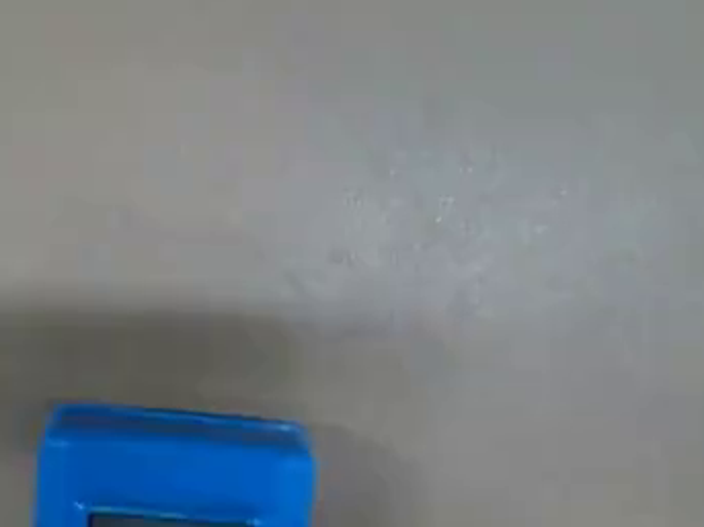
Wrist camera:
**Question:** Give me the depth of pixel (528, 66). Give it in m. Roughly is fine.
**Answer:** ~0.18 metres

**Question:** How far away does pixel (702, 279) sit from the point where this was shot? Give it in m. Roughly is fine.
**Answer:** ~0.19 metres

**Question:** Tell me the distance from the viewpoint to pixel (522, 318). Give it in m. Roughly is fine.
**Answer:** ~0.18 metres

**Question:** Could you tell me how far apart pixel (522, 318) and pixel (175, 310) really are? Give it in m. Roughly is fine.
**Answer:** ~0.08 metres

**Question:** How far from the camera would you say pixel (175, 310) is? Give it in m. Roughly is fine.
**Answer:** ~0.17 metres

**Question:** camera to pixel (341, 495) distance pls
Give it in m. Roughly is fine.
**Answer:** ~0.18 metres

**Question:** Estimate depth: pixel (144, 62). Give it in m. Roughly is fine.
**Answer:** ~0.18 metres

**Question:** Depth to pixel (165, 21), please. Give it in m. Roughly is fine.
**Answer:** ~0.18 metres

